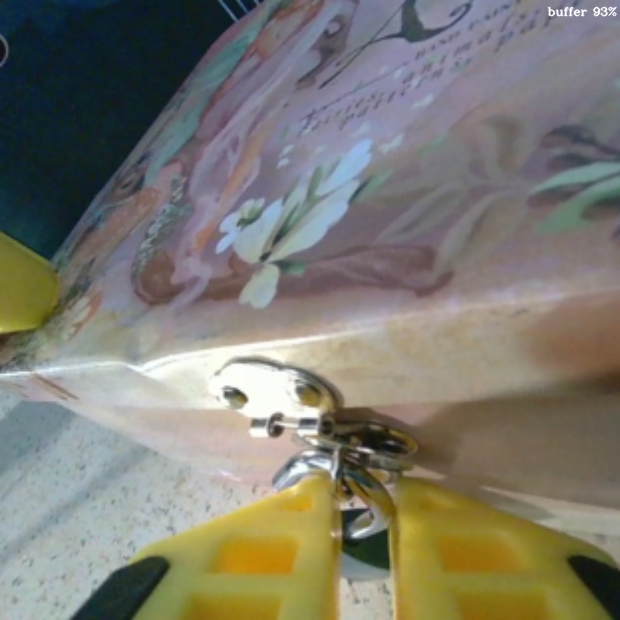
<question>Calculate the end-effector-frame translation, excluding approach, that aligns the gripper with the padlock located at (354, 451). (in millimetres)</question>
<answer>Centering the claw on the padlock located at (354, 451) means moving it 2 millimetres to the left and 16 millimetres up.</answer>
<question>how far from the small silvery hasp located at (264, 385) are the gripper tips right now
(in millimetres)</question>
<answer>The Euclidean distance from the gripper fingertips to the small silvery hasp located at (264, 385) is 36 millimetres.</answer>
